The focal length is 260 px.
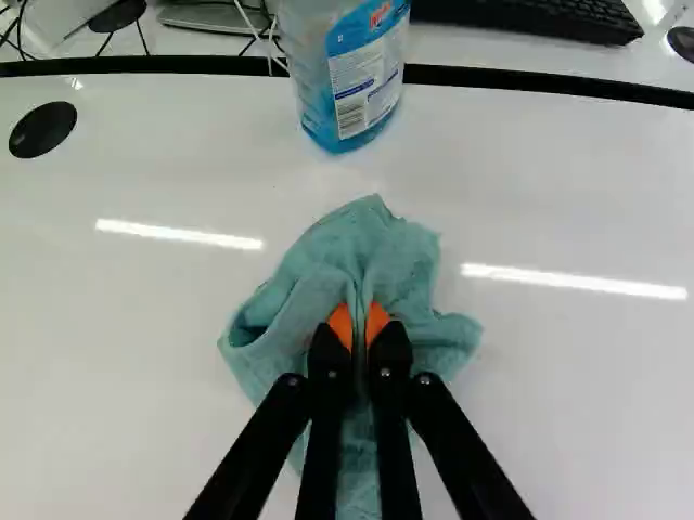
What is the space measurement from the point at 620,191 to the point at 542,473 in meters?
0.272

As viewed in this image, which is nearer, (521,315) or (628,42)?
(521,315)

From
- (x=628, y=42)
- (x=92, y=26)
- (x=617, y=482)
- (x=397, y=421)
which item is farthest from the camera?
(x=92, y=26)

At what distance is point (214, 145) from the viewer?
0.919 ft

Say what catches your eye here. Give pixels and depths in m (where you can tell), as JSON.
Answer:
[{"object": "black keyboard", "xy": [526, 16], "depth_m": 0.307}, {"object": "green towel", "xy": [374, 244]}]

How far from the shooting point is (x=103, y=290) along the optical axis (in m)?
0.230

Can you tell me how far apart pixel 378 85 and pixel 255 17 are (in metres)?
0.235

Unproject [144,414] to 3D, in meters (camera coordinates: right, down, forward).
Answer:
(-0.165, 0.113, 0.197)

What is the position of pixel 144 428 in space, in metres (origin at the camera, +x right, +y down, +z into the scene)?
(-0.162, 0.122, 0.194)

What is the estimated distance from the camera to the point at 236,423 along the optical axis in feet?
0.638

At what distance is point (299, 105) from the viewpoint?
0.246 metres

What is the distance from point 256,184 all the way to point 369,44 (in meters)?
0.156

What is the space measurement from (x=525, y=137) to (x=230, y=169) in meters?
0.317

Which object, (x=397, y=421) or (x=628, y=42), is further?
(x=628, y=42)

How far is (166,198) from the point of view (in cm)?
26.0

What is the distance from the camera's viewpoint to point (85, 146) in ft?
0.933

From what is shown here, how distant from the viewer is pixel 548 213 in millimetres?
247

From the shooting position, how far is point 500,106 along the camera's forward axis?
290mm
